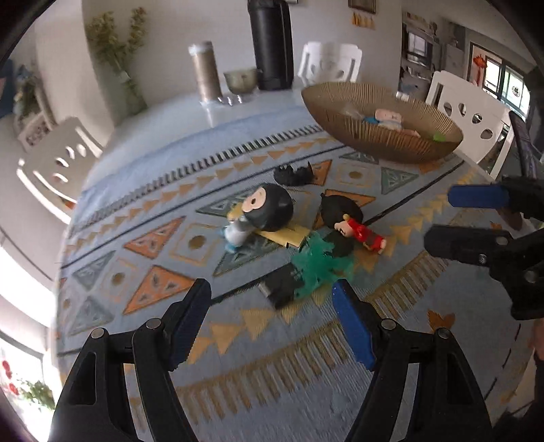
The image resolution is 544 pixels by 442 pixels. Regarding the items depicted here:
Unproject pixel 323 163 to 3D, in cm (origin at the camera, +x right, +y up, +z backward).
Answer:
(7.0, 8.4, -25.8)

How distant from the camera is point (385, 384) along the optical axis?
0.042 m

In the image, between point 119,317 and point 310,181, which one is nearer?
point 119,317

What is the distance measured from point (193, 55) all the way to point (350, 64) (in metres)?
0.557

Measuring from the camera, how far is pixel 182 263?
7.04 inches

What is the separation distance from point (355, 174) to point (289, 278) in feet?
0.539

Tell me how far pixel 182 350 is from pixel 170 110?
70.0 cm

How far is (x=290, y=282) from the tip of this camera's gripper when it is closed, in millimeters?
22

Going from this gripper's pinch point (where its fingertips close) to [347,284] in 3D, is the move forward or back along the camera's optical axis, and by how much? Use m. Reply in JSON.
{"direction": "back", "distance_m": 0.026}

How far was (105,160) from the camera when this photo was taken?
379 mm

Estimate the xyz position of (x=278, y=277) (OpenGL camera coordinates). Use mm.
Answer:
(7, -37, -149)

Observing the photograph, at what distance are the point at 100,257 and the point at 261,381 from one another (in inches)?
8.77

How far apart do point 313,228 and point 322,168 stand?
9.9 cm

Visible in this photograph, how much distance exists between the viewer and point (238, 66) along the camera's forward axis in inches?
29.97

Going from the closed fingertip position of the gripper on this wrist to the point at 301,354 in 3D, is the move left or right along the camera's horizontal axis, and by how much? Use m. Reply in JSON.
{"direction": "right", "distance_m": 0.022}

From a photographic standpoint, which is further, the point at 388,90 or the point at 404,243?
the point at 388,90

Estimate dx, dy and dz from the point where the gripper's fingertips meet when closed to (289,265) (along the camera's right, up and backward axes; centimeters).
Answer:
(1.5, 0.6, -2.5)

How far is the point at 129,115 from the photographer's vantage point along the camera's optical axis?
2.140 feet

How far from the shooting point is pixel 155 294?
0.159 metres

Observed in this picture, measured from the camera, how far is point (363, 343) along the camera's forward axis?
0.223ft

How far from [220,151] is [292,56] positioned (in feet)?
1.382

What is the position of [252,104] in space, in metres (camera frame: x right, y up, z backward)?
(-0.043, 0.300, -0.450)

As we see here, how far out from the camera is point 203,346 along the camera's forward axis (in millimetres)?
130

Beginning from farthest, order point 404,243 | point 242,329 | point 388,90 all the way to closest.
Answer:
point 388,90
point 404,243
point 242,329

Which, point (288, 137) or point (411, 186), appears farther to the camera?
point (288, 137)

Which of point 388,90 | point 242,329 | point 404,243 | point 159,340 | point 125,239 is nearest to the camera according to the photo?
point 159,340

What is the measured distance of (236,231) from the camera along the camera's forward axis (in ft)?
0.541
